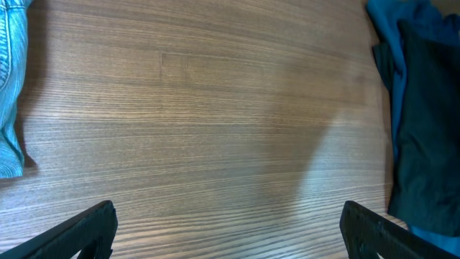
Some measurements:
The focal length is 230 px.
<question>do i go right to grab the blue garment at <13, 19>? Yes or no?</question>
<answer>no</answer>
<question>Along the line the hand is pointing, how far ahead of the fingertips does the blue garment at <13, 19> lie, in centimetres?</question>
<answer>18.9 cm</answer>
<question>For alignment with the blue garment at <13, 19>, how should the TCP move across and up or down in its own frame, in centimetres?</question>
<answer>left by 22.0 cm; up by 7.0 cm</answer>
